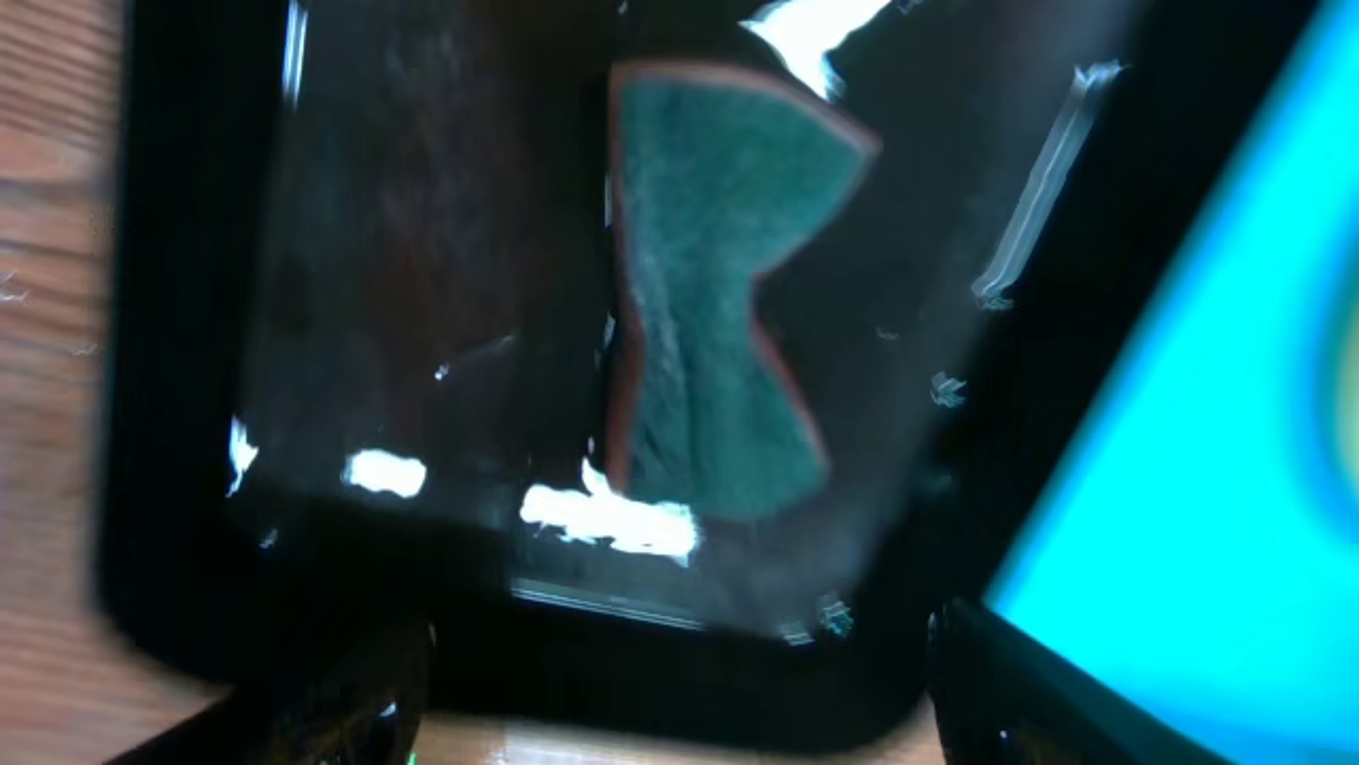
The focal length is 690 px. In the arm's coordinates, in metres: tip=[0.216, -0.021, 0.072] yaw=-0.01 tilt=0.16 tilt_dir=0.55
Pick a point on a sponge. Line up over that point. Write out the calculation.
Sponge: at (737, 160)
Going straight down, the gripper lands at: (635, 402)
Error right in the image ≈ 0.023 m
Error up in the image ≈ 0.057 m
Image right, in the arm's axes = (cos(yaw), sin(yaw)) = (cos(-0.01), sin(-0.01)) = (1.000, -0.010)
Image up, in the arm's axes = (-sin(yaw), cos(yaw)) = (0.010, 1.000)
Move = error right × image right + error up × image up = 0.023 × (1.000, -0.010) + 0.057 × (0.010, 1.000) = (0.024, 0.057) m
Goal = tip + move = (0.216, -0.021) + (0.024, 0.057) = (0.240, 0.036) m
Length of the move = √(0.024² + 0.057²) = 0.062 m
Lined up before the move (within 0.02 m)? 0.062 ≥ 0.02, so no
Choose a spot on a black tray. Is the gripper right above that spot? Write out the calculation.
Black tray: at (204, 593)
Going straight down, the gripper lands at: (635, 402)
Error right in the image ≈ -0.106 m
Error up in the image ≈ -0.042 m
Image right, in the arm's axes = (cos(yaw), sin(yaw)) = (cos(-0.01), sin(-0.01)) = (1.000, -0.010)
Image up, in the arm's axes = (-sin(yaw), cos(yaw)) = (0.010, 1.000)
Move = error right × image right + error up × image up = -0.106 × (1.000, -0.010) + (-0.042) × (0.010, 1.000) = (-0.106, -0.041) m
Goal = tip + move = (0.216, -0.021) + (-0.106, -0.041) = (0.110, -0.062) m
Length of the move = √((-0.106)² + (-0.041)²) = 0.114 m
Lined up (within 0.02 m)? 0.114 ≥ 0.02, so no
